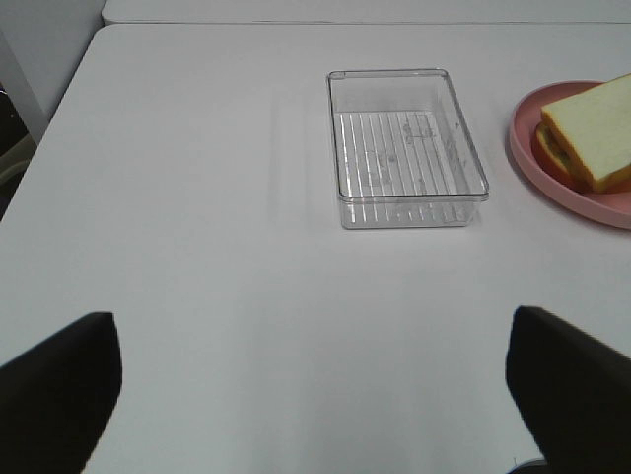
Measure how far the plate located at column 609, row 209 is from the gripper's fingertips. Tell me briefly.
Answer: I estimate 16.4 inches.
